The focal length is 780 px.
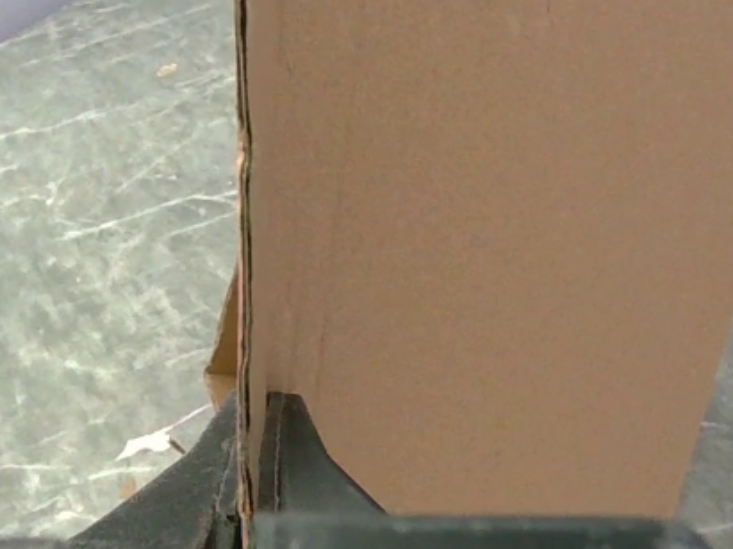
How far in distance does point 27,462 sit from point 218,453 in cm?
40.1

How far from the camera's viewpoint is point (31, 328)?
20.10 inches

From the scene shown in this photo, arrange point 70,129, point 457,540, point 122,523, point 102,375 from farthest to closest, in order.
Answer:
point 70,129, point 102,375, point 122,523, point 457,540

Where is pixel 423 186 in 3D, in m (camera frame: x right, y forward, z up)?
(0.010, 0.150, 0.017)

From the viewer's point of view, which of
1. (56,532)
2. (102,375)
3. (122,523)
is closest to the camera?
(122,523)

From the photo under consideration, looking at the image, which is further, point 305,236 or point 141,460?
point 141,460

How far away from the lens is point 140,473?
426 mm

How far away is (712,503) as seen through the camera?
35.5cm

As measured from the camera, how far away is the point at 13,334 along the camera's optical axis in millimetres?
512

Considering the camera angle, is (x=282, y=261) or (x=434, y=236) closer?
(x=282, y=261)

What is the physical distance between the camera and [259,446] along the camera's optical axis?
0.355ft

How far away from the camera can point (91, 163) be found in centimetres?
59.9

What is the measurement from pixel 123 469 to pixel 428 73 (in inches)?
14.07

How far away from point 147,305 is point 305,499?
1.421 ft

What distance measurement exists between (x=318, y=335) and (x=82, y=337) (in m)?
0.39

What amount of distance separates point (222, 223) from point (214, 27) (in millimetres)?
227

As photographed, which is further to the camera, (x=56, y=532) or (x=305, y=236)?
(x=56, y=532)

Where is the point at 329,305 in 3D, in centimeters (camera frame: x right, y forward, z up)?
(-0.7, 14.7, -0.6)

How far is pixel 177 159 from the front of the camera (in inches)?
22.69

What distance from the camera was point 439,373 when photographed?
0.549 ft

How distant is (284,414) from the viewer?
0.12 metres

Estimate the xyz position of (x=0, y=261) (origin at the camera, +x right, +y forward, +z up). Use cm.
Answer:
(-27.4, 55.7, 1.0)

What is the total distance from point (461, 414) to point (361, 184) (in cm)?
6.1
